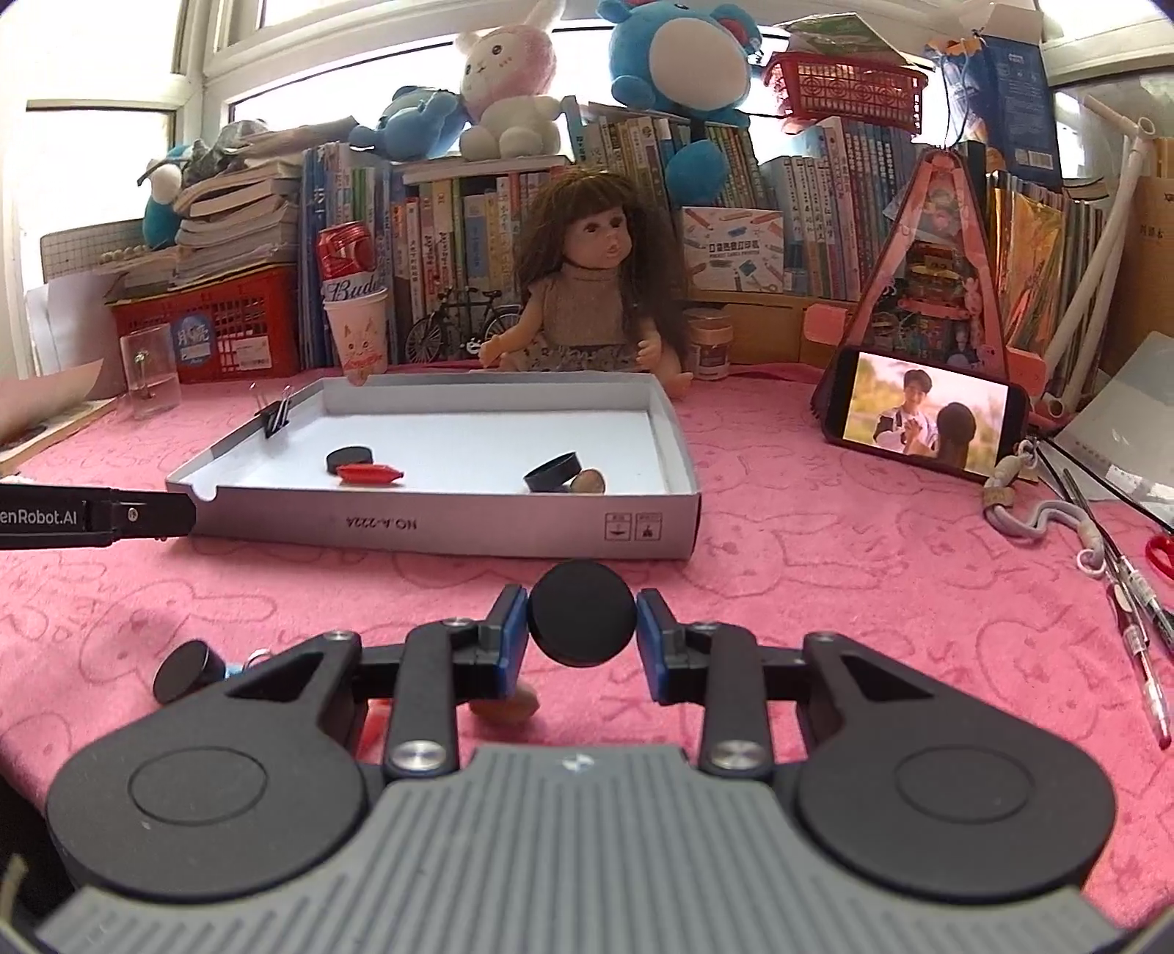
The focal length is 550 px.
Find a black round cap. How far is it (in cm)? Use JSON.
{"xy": [580, 610], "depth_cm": 13.0}
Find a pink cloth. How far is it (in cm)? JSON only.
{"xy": [817, 534], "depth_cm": 27.8}
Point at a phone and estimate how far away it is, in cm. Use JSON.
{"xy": [927, 415], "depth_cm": 35.7}
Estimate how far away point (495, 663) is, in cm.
9.3
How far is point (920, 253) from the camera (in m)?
0.348
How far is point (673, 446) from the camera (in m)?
0.331
